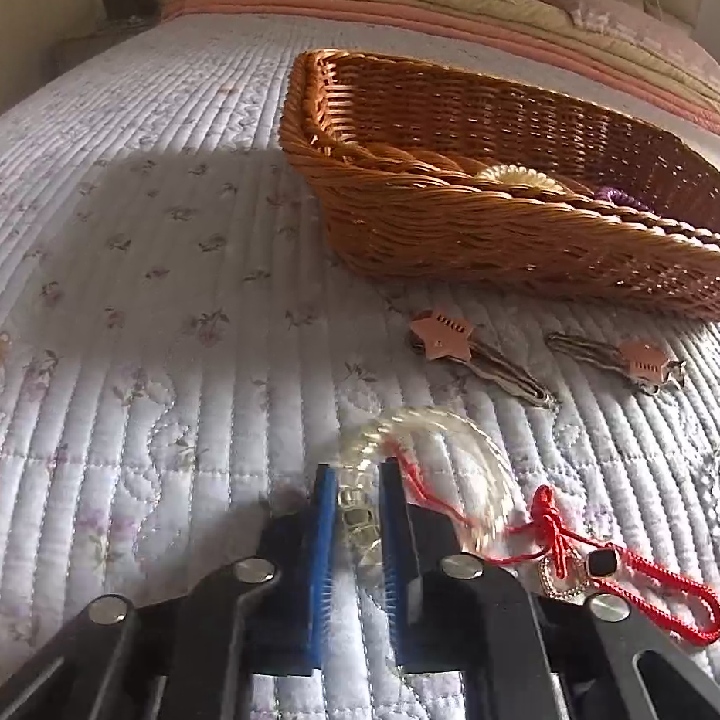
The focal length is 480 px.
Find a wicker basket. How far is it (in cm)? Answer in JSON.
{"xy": [392, 140], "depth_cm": 27.6}
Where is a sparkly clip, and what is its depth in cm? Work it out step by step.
Location: (436, 333)
Endpoints: (409, 323), (534, 378)
Span in the image = sqrt((534 - 409)^2 + (378 - 323)^2) = 137 px
Actual span: about 5.1 cm
Distance = focal length * actual span / span in the image = 480 * 5.1 / 137 = 17.9 cm
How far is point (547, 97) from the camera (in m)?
0.267
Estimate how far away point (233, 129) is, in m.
0.293
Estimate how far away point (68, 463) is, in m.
0.119
